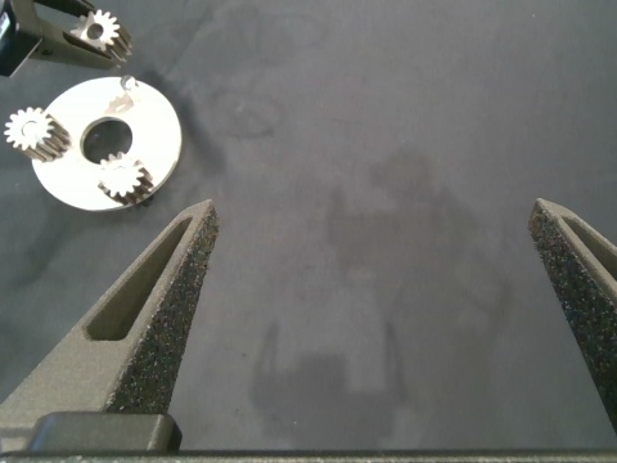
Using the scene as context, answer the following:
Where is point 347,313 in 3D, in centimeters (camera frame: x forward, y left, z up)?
(37.0, -3.5, -7.3)

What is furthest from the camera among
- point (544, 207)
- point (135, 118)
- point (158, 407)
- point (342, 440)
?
point (135, 118)

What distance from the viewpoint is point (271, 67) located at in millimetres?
434

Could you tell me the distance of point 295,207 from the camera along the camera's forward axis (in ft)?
1.299

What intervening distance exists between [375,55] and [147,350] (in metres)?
0.423

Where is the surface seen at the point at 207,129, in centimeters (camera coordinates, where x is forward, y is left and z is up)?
(41.8, 9.9, 10.1)

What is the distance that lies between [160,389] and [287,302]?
0.952ft

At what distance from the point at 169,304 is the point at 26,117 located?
386 millimetres

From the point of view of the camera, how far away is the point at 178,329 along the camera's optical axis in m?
0.097

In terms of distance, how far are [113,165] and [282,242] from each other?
0.548ft

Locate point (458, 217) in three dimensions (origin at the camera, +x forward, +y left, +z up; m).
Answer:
(0.389, -0.143, 0.013)

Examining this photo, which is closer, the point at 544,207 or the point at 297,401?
the point at 544,207

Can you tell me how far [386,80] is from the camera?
42.8cm

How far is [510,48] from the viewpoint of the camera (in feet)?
1.428

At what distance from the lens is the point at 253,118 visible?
16.51 inches

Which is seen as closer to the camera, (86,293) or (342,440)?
(342,440)

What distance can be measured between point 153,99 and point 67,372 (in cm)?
39.0

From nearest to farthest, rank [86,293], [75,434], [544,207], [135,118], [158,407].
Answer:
[75,434]
[158,407]
[544,207]
[86,293]
[135,118]

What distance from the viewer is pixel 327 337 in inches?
14.40

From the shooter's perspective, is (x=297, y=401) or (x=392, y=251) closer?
(x=297, y=401)

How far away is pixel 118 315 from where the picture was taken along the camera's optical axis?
3.49 inches

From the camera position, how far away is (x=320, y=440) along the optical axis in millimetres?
345
